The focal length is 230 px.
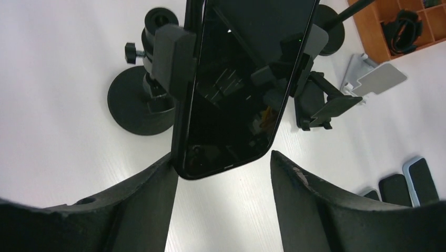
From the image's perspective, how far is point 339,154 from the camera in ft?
1.58

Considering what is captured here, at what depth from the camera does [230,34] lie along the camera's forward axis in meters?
0.10

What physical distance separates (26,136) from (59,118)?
0.04 metres

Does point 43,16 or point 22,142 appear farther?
point 43,16

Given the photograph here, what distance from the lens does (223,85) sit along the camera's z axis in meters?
0.11

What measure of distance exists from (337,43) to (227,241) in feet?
1.52

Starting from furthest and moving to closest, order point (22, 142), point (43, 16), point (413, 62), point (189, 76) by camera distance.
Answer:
point (413, 62), point (43, 16), point (22, 142), point (189, 76)

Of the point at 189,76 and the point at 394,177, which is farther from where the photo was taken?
the point at 394,177

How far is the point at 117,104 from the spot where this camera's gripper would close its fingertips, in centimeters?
25.1

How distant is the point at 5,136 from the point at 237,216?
36.0cm

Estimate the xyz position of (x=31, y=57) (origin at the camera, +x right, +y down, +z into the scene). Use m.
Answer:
(-0.278, -0.098, 0.321)

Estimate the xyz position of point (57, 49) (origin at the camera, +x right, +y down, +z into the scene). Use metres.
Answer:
(-0.250, -0.115, 0.332)

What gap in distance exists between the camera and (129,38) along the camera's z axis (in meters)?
0.37

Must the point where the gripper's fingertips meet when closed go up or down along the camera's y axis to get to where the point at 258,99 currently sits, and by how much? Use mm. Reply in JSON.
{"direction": "up", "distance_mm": 34}

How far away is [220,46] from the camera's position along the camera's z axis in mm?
101

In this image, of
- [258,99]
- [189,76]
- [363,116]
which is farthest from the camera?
[363,116]

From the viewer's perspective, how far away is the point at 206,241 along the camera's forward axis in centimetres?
37.5

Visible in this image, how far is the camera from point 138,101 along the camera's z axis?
0.34 m

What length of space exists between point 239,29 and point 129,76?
291mm

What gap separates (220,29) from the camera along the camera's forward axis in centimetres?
9.7

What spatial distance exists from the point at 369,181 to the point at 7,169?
64.6 cm

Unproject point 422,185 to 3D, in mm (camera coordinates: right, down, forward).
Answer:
(471, 141, 540)

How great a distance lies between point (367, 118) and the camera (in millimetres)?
518

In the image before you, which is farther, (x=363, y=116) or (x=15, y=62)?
(x=363, y=116)

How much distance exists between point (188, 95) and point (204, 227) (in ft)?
1.07

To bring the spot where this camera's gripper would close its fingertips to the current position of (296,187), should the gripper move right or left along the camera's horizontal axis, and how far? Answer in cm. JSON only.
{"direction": "right", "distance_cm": 2.9}

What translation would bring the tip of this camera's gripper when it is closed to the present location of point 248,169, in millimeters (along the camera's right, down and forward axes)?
(43, 57, 262)
